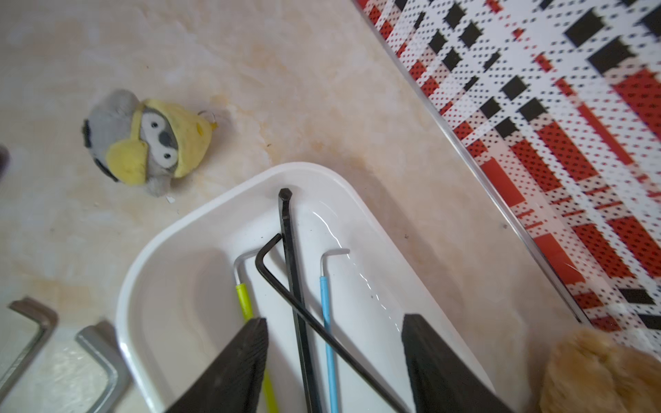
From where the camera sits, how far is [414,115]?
319mm

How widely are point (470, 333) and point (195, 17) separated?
460 millimetres

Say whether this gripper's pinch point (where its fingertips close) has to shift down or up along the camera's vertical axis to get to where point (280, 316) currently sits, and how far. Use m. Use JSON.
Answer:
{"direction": "down", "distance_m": 0.042}

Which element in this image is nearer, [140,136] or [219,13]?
[140,136]

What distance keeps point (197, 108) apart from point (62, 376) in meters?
0.229

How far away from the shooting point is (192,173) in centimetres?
22.3

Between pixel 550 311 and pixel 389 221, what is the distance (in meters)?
0.212

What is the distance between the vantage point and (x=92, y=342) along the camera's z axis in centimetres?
16.4

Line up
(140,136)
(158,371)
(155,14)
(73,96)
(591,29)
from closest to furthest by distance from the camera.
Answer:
(158,371) → (140,136) → (591,29) → (73,96) → (155,14)

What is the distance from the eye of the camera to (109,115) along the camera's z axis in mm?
169

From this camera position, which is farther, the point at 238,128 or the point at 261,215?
the point at 238,128

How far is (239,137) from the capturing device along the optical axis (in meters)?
0.248

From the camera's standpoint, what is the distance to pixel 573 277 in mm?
299

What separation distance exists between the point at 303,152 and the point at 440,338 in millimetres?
215

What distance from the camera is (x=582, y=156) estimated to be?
242 mm

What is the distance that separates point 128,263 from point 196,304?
0.064m

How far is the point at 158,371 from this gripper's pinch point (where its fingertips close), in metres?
0.109

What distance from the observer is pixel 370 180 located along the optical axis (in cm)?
26.9

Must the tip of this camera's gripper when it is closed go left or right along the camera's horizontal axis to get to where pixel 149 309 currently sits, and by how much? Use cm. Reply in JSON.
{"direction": "left", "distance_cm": 11.1}

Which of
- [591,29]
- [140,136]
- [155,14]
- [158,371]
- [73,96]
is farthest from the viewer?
[155,14]

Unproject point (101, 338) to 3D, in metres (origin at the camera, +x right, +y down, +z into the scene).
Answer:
(-0.167, 0.091, 0.167)

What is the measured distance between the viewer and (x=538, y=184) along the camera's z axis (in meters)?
0.288

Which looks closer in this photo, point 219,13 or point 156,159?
point 156,159

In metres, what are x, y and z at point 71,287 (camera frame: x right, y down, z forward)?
(-0.199, 0.060, 0.177)

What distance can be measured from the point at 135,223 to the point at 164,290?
3.29 inches

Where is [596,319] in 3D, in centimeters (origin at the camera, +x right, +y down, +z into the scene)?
(33.8, 13.8, 29.4)

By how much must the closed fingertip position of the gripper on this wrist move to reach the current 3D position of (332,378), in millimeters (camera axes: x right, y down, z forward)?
(0, 87, 100)
